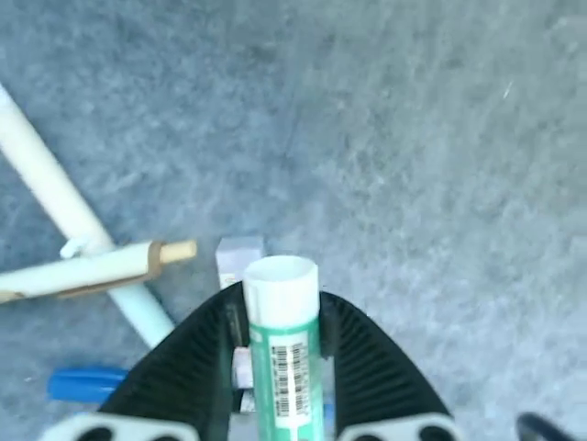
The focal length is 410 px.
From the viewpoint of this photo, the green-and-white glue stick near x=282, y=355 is 112 millimeters away.
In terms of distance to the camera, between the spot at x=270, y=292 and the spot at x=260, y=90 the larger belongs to the spot at x=260, y=90.
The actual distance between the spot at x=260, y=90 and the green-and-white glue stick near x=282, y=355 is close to 86 millimeters.
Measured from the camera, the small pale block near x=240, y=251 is 144 millimeters away.
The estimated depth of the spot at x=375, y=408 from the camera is 82 millimeters.
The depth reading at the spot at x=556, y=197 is 154 millimeters.
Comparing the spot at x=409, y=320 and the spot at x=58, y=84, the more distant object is the spot at x=409, y=320.
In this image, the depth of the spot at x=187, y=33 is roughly 134 millimeters.
